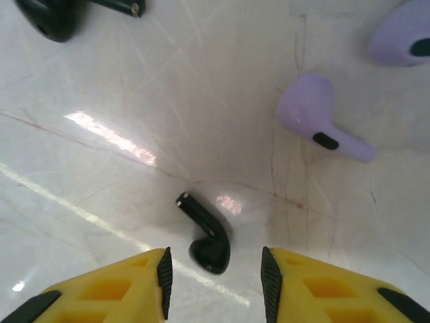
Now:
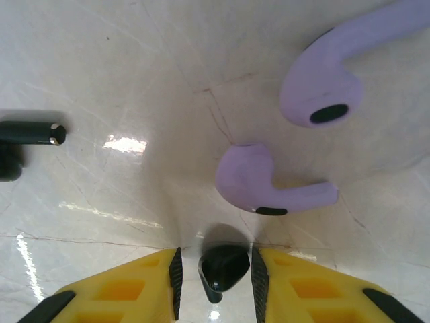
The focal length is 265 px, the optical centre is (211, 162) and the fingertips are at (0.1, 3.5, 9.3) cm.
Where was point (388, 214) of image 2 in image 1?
[400, 194]
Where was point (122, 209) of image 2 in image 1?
[156, 118]
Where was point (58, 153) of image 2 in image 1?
[121, 32]
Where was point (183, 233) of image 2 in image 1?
[206, 164]
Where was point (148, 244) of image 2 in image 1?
[162, 167]
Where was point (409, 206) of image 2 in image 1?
[420, 191]
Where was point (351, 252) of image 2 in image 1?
[353, 226]
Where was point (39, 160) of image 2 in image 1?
[96, 33]
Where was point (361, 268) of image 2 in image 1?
[355, 247]
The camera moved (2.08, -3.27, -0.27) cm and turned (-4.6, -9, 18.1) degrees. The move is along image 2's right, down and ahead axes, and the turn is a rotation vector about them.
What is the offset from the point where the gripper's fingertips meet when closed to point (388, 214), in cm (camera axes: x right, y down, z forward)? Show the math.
Match in image 1: (400, 194)
Lens distortion: small
Corrected for the turn = (400, 194) rotated by (4.6, 9, -18.1) degrees = (469, 100)
Disparity in y = 100 - 214 = -114 px
Pixels from centre = 100 - 162 = -62 px
Depth = (focal length · move down - pixels from centre · move ahead) / disparity = (265 · (-3.27) - (-62) · (-0.27)) / (-114) = (-866.55 - 16.74) / (-114) = -883.29 / (-114) = 7.7 cm
Right of the camera = (x - centre x) · depth / focal length = (388 - 211) · 7.7 / 265 = 5.1 cm
Down from the camera = (y - centre y) · depth / focal length = (214 - 162) · 7.7 / 265 = 1.5 cm
Offset = (right, down, depth) - fingertips = (5.1, 1.5, 7.7) - (0.1, 3.5, 9.3) = (5.0, -2.0, -1.6) cm
Between the fingers? no
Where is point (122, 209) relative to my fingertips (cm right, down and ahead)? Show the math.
Match in image 1: (156, 118)
Lens distortion: small
Corrected for the turn = (156, 118) rotated by (4.6, 9, -18.1) degrees = (183, 110)
Disparity in y = 110 - 209 = -99 px
Pixels from centre = 110 - 162 = -52 px
Depth = (focal length · move down - pixels from centre · move ahead) / disparity = (265 · (-3.27) - (-52) · (-0.27)) / (-99) = (-866.55 - 14.04) / (-99) = -880.59 / (-99) = 8.9 cm
Right of the camera = (x - centre x) · depth / focal length = (122 - 211) · 8.9 / 265 = -3.0 cm
Down from the camera = (y - centre y) · depth / focal length = (209 - 162) · 8.9 / 265 = 1.6 cm
Offset = (right, down, depth) - fingertips = (-3.0, 1.6, 8.9) - (0.1, 3.5, 9.3) = (-3.1, -1.9, -0.4) cm
Between the fingers? no
